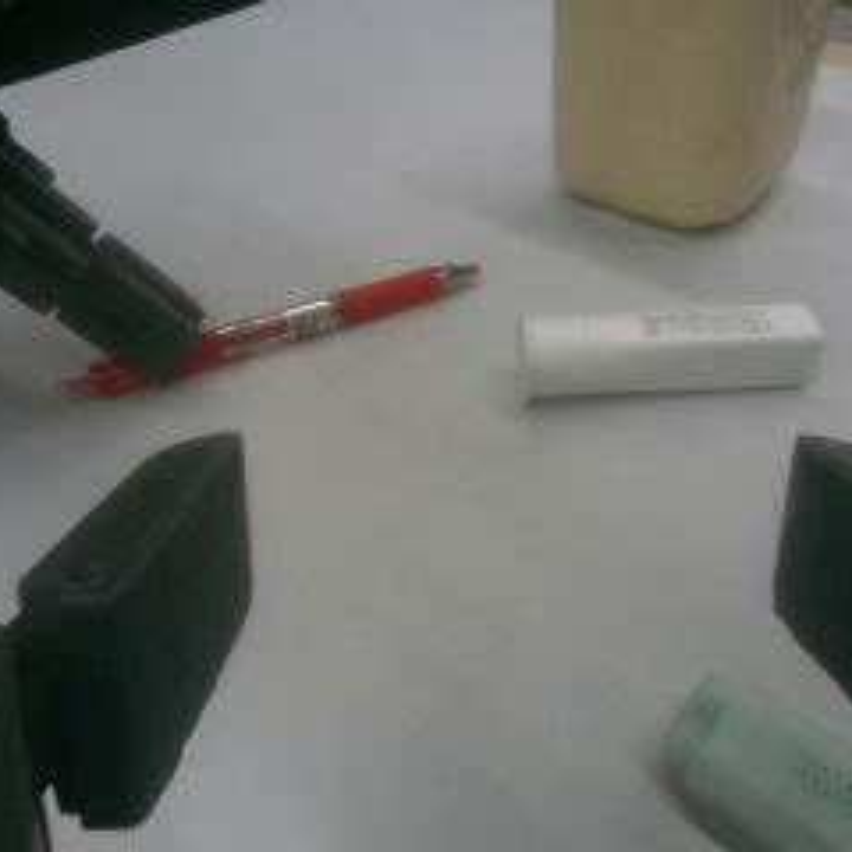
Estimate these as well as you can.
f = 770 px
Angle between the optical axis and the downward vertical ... 46 deg
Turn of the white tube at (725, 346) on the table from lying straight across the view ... 3 deg
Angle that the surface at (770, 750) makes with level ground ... 2 deg
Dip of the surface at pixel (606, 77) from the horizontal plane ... 87 deg
